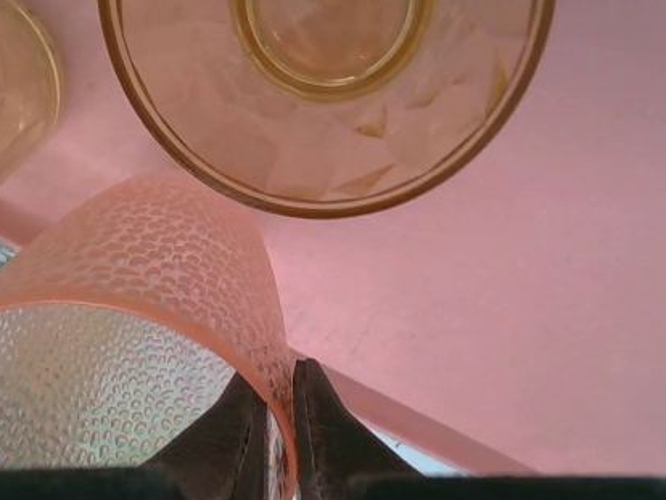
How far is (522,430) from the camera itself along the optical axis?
262 mm

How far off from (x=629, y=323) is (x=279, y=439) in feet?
0.560

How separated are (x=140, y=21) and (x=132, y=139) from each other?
0.307 ft

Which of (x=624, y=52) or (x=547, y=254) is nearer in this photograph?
(x=624, y=52)

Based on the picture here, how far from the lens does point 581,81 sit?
0.692 feet

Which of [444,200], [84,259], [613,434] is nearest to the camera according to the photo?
[84,259]

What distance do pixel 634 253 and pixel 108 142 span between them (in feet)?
0.624

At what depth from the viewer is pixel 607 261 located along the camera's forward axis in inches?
9.19

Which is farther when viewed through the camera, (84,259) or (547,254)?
(547,254)

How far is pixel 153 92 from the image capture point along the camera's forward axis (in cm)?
12.9

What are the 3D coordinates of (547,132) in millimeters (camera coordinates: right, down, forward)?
(71, -39, 217)

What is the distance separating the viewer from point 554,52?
0.208 m

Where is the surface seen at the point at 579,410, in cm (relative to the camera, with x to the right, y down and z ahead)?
(9.9, 6.5, 25.7)

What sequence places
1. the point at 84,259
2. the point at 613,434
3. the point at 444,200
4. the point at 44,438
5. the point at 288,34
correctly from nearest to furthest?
the point at 84,259 → the point at 44,438 → the point at 288,34 → the point at 444,200 → the point at 613,434

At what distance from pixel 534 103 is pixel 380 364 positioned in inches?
4.35

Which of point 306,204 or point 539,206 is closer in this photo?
point 306,204

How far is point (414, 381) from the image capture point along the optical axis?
25.3 centimetres

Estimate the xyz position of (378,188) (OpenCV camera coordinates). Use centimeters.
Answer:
(0.9, -1.3, 13.4)

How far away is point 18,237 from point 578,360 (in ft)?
0.716

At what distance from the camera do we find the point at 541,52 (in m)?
0.120

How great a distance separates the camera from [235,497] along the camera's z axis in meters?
0.077

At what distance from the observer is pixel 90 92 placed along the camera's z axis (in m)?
0.213

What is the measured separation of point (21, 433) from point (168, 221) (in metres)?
0.060
